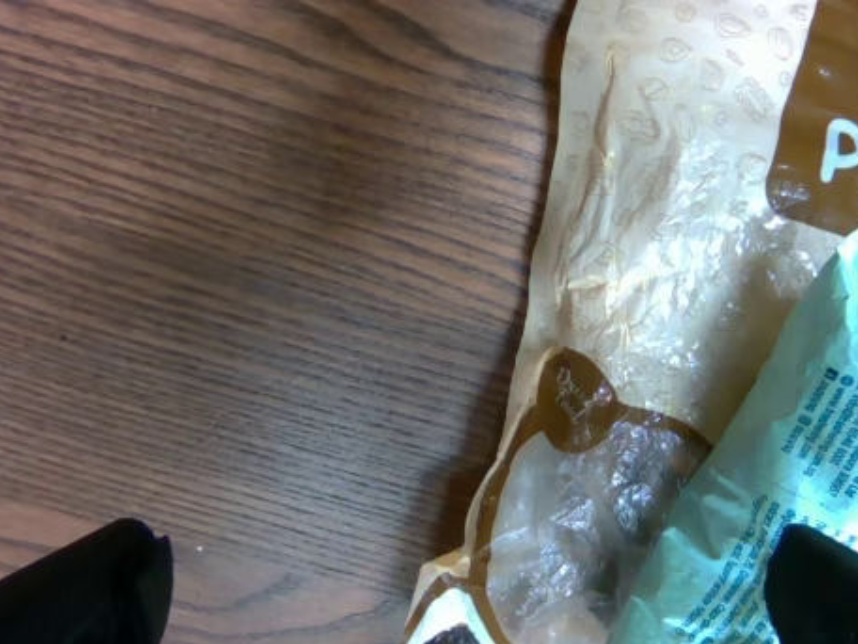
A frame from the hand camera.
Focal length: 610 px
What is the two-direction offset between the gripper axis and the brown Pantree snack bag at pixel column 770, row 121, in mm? 60 millimetres right and 59 millimetres up
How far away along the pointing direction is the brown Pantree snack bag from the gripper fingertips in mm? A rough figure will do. About 49 millimetres
